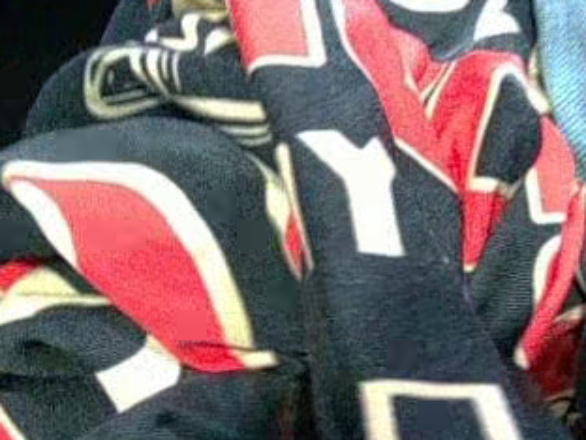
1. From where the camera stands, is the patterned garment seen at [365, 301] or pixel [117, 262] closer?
The patterned garment seen at [365, 301].
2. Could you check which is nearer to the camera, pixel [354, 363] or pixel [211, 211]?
Pixel [354, 363].
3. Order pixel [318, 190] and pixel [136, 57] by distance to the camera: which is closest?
Pixel [318, 190].
